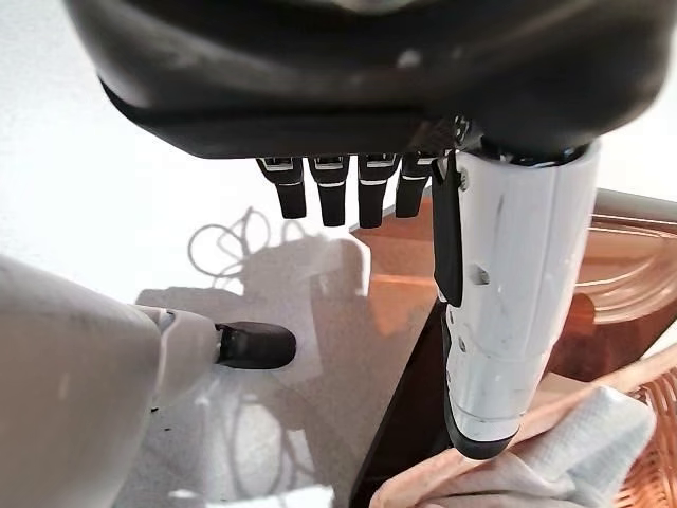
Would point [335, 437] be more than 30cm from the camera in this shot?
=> yes
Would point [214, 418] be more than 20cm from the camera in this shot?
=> yes
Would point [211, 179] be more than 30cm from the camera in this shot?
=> yes
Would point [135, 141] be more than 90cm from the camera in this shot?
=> no
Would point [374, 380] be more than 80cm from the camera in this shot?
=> no
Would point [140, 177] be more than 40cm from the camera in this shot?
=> yes
